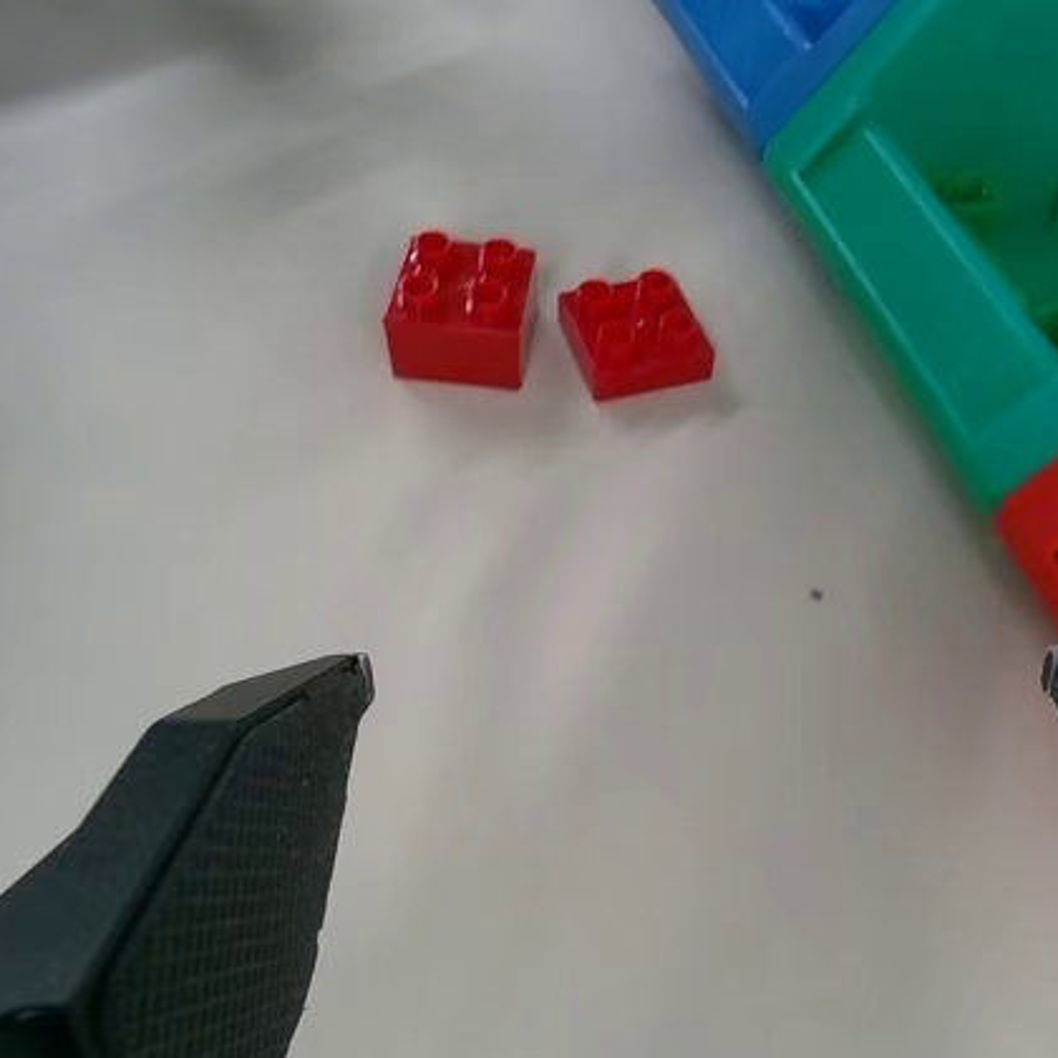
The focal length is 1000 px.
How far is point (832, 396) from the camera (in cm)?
25.9
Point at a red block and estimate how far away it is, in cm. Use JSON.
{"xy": [459, 321], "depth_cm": 23.1}
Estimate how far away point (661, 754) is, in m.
0.20
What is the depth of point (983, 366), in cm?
20.9
